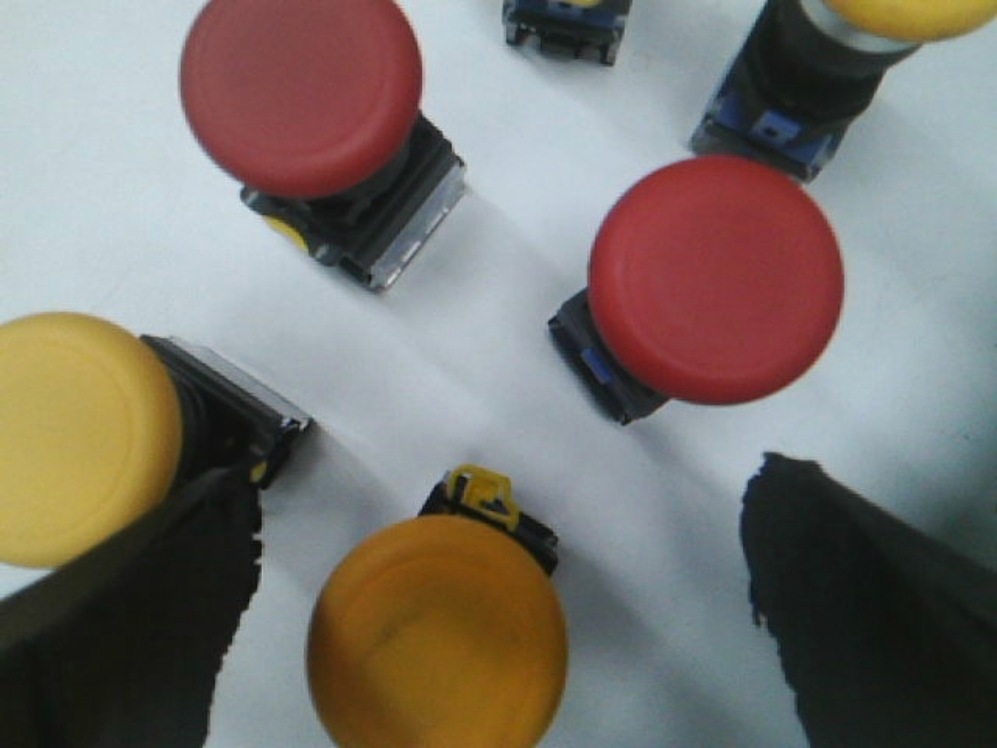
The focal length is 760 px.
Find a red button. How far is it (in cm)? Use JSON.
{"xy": [718, 276], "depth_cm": 11.4}
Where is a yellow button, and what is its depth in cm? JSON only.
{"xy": [438, 642], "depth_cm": 10.9}
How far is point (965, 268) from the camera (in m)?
0.19
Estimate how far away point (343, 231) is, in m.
0.15
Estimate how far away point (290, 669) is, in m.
0.18
